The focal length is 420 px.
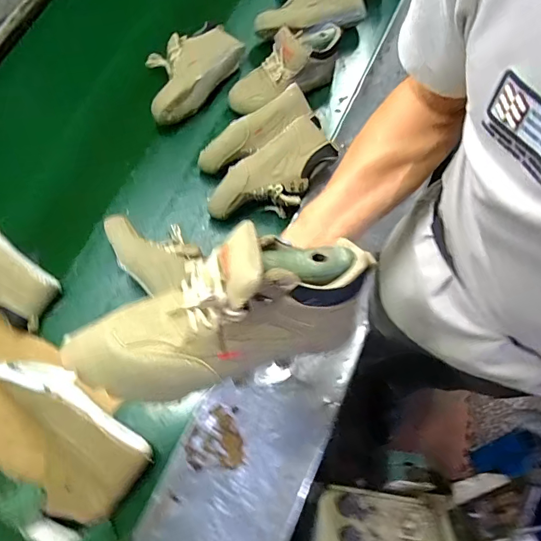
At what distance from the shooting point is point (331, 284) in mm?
392

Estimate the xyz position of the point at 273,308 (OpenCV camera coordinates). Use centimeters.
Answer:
(0.2, 3.5, 37.8)

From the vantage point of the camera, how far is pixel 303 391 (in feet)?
2.482

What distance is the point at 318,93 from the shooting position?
1020 millimetres

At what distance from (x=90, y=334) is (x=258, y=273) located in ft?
0.637

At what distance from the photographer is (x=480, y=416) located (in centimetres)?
142.9

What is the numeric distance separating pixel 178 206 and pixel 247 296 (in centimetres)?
61.0

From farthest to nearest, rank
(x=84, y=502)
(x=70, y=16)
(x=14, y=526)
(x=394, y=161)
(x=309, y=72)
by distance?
(x=70, y=16) > (x=309, y=72) > (x=84, y=502) > (x=14, y=526) > (x=394, y=161)

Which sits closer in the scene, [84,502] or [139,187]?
[84,502]

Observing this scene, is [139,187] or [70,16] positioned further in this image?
[70,16]

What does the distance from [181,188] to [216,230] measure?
125mm

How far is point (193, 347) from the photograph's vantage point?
15.32 inches

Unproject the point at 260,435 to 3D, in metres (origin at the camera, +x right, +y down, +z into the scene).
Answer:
(-0.018, 0.293, 0.731)

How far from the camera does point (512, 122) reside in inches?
10.15

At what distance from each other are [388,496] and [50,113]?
125.3cm

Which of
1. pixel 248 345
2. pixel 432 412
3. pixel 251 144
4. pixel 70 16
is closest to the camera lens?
pixel 248 345

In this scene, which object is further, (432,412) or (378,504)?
(432,412)

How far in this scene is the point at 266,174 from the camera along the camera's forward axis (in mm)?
835

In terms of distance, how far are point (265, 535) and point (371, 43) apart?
3.564ft

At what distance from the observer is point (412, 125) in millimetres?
464

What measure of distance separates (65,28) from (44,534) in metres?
1.163

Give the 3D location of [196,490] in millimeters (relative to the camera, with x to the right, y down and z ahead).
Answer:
(-125, 369, 686)

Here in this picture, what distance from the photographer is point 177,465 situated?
2.273 feet
